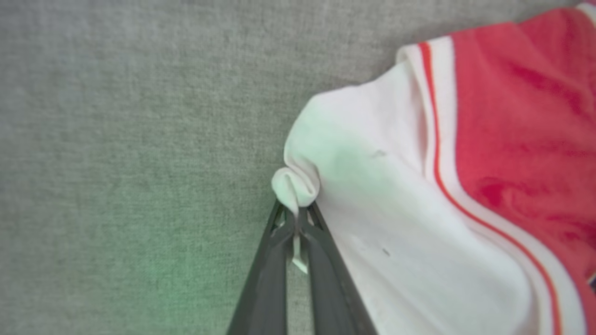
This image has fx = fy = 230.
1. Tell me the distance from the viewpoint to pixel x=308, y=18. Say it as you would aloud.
Seventy-three millimetres
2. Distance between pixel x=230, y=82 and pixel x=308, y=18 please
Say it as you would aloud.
Thirty-three millimetres
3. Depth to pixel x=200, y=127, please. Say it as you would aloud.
Seventy-seven millimetres
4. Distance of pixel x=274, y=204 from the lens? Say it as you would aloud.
Eighty-six millimetres
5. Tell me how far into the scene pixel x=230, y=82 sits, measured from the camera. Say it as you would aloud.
Seventy-four millimetres
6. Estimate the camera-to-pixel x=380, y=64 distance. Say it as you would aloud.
Seventy-nine millimetres
